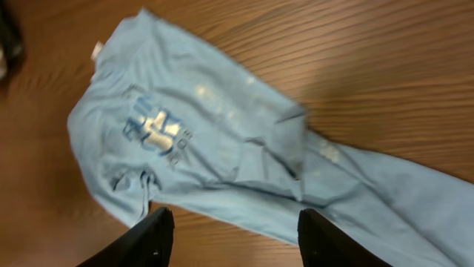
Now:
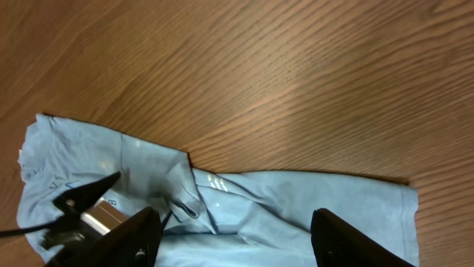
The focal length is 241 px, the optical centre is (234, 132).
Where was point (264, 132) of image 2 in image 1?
[410, 115]
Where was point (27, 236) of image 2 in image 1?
[71, 139]
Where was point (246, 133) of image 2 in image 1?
[388, 109]
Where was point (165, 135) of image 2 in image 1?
[289, 82]
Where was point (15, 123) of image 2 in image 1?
[108, 12]
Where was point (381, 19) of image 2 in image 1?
out of view
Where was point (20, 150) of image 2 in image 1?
[100, 44]
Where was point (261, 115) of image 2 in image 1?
[417, 96]
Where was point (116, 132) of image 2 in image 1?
[230, 59]
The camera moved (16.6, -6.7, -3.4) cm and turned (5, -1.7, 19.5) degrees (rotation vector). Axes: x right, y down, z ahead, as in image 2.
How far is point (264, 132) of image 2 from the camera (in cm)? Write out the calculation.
In image 1: (410, 115)
Lens distortion: small
With the camera's turn undone = (410, 115) rotated by (-5, 1.7, -19.5) degrees = (406, 76)
Shift in x = 406 - 264 = 142 px
Pixels from centre = 406 - 234 = 172 px
Depth = (focal length · move right - pixels from centre · move ahead) / shift = (241 · 16.6 - 172 · (-3.4)) / 142 = (4000.6 - (-584.8)) / 142 = 4585.4 / 142 = 32.3 cm
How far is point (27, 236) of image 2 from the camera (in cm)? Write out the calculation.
In image 1: (71, 139)
Lens distortion: small
With the camera's turn undone = (71, 139) rotated by (-5, 1.7, -19.5) degrees = (94, 212)
Shift in x = 94 - 27 = 67 px
Pixels from centre = 94 - 234 = -140 px
Depth = (focal length · move right - pixels from centre · move ahead) / shift = (241 · 16.6 - (-140) · (-3.4)) / 67 = (4000.6 - 476) / 67 = 3524.6 / 67 = 52.6 cm
